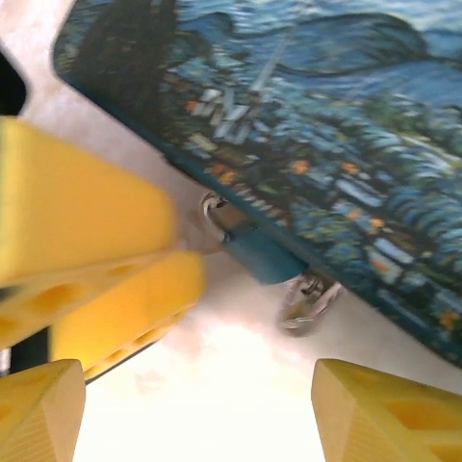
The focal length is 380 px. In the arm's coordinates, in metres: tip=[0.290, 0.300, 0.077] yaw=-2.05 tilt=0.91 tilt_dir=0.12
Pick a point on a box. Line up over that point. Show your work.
Box: at (350, 125)
Spot straight below the gripper: (299, 362)
Error right in the image: about 0.044 m
Error up in the image: about 0.050 m
Image right, in the arm's axes = (cos(yaw), sin(yaw)) = (cos(-2.05), sin(-2.05)) = (-0.461, -0.887)
Image up, in the arm's axes = (-sin(yaw), cos(yaw)) = (0.887, -0.461)
Move = error right * image right + error up * image up = 0.044 * (-0.461, -0.887) + 0.050 * (0.887, -0.461) = (0.024, -0.062) m
New position = tip + move = (0.290, 0.300) + (0.024, -0.062) = (0.314, 0.238) m
Length of the move = sqrt(0.024^2 + (-0.062)^2) = 0.066 m
Lined up already (within 0.02 m)? 0.066 >= 0.02, so no
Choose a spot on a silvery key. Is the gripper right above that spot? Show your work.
Silvery key: at (307, 298)
Spot straight below the gripper: (299, 362)
Error right in the image: about 0.005 m
Error up in the image: about 0.024 m
Image right, in the arm's axes = (cos(yaw), sin(yaw)) = (cos(-2.05), sin(-2.05)) = (-0.461, -0.887)
Image up, in the arm's axes = (-sin(yaw), cos(yaw)) = (0.887, -0.461)
Move = error right * image right + error up * image up = 0.005 * (-0.461, -0.887) + 0.024 * (0.887, -0.461) = (0.019, -0.015) m
New position = tip + move = (0.290, 0.300) + (0.019, -0.015) = (0.309, 0.285) m
Length of the move = sqrt(0.019^2 + (-0.015)^2) = 0.024 m
Lined up (within 0.02 m)? 0.024 >= 0.02, so no
